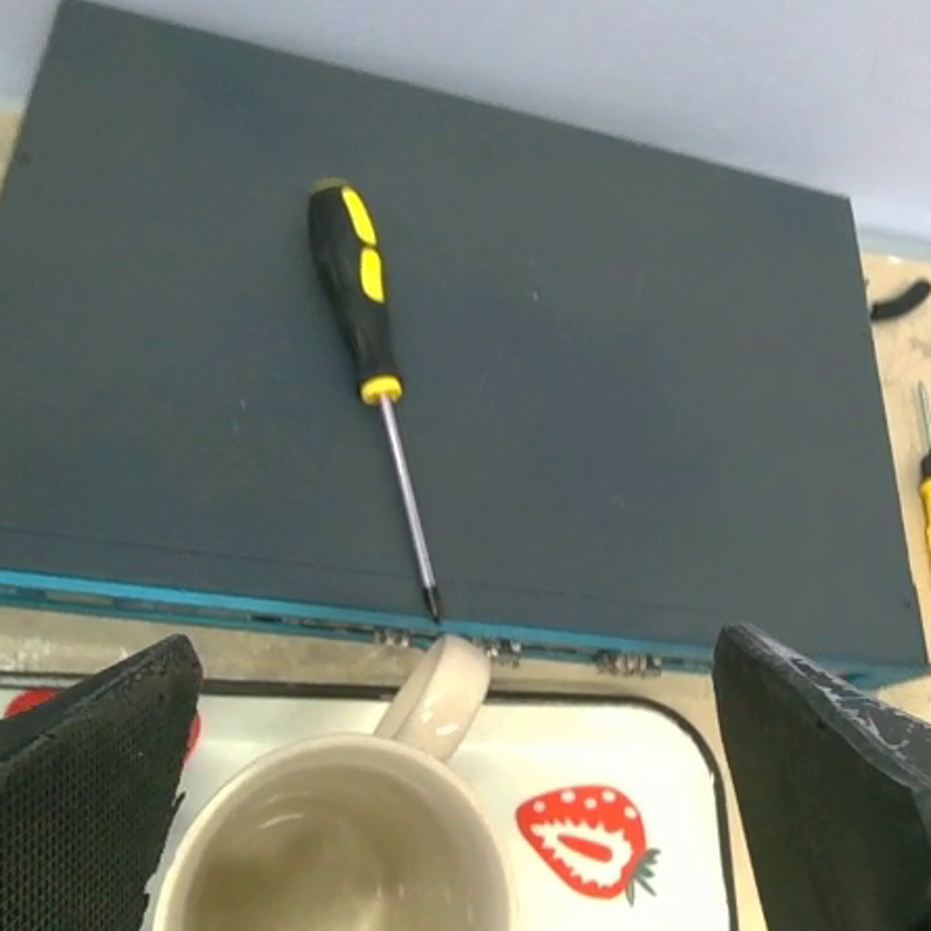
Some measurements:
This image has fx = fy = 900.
Suppose the gripper grabbed at its current spot and missed the black-handled screwdriver seen at <344, 239>; from the camera's view, was the miss to the left or right of the black-handled screwdriver seen at <344, 239>? Format: JSON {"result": "right"}
To bring the cream mug seen at <337, 867> and the gripper together by moving only the cream mug seen at <337, 867>, which way should it go in the camera view: left or right? Format: JSON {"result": "right"}
